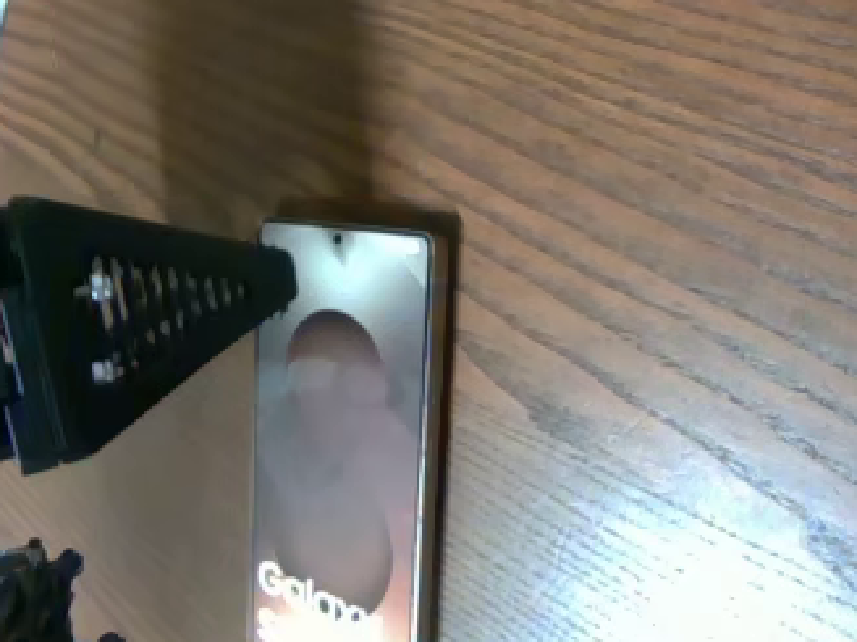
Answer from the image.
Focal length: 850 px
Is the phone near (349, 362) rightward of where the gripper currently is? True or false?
False

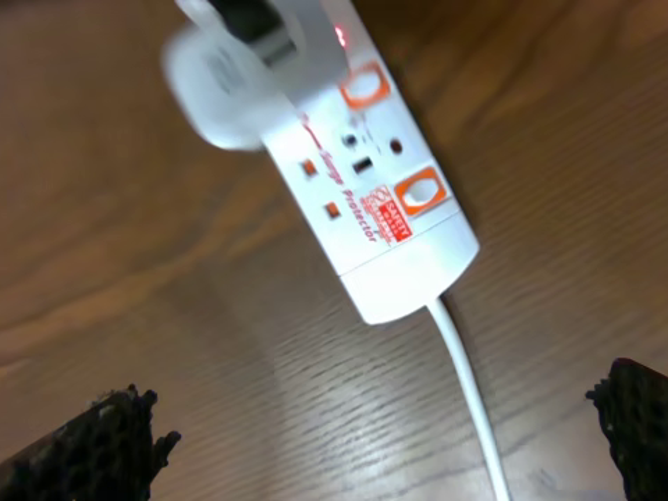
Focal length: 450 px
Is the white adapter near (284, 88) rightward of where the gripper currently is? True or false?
False

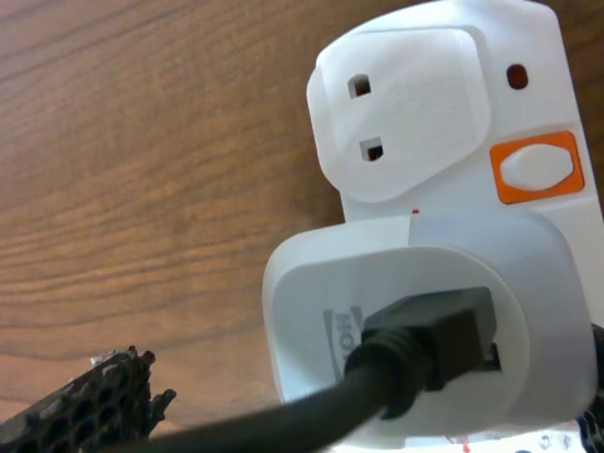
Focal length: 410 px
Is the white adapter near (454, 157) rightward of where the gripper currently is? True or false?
True

